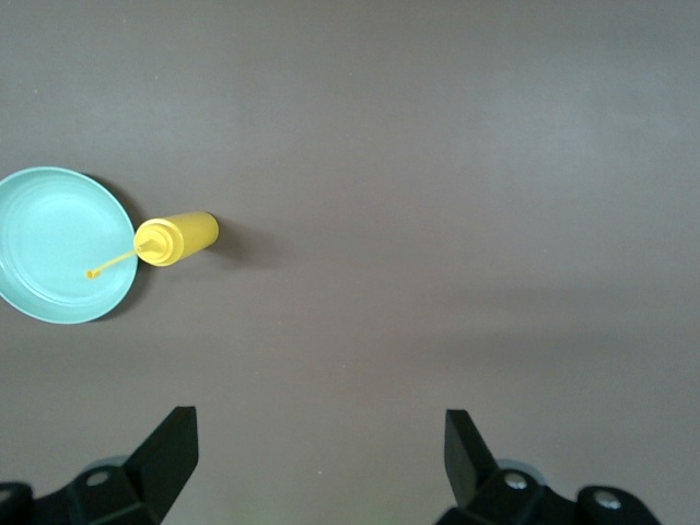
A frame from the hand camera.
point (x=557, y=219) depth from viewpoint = 55.9 centimetres
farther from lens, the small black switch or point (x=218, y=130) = No small black switch visible
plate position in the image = (x=48, y=246)
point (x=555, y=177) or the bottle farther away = Point (x=555, y=177)
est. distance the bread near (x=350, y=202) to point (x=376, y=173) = Not visible
